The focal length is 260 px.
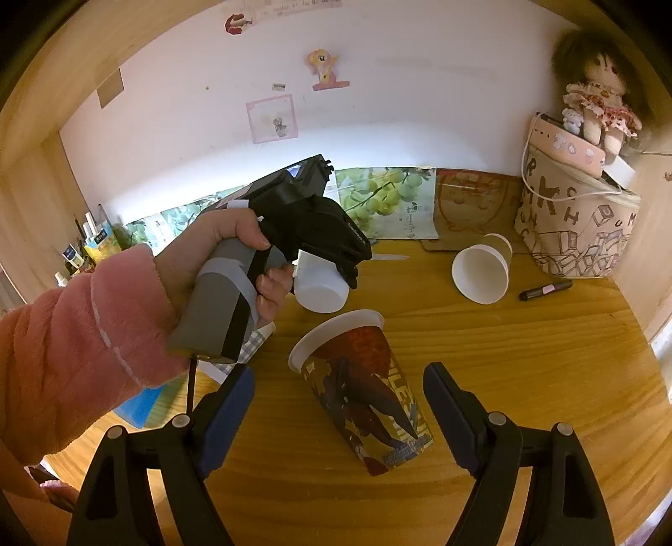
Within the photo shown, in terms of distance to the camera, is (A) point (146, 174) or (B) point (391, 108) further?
(A) point (146, 174)

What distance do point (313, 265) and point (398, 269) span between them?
0.399 ft

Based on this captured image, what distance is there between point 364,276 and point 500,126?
314 millimetres

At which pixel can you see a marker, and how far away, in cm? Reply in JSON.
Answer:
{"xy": [546, 289], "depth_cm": 26.3}

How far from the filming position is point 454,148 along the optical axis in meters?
0.311

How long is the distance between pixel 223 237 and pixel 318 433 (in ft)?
0.585

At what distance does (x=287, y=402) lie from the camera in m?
0.232

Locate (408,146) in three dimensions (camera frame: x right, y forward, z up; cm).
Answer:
(9.8, 32.0, 21.6)

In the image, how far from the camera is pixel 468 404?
0.079m

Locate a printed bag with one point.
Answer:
(576, 227)

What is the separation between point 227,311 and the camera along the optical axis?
119mm

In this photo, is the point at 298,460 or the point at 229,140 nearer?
the point at 298,460

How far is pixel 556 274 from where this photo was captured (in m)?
0.282

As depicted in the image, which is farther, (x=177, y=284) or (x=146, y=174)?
(x=146, y=174)

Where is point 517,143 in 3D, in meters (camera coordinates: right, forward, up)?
(0.275, 0.278, 0.237)

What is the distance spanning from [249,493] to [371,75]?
0.487 m

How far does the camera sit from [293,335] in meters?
0.287

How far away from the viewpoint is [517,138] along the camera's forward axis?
0.273m

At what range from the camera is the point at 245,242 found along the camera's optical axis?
14.6cm
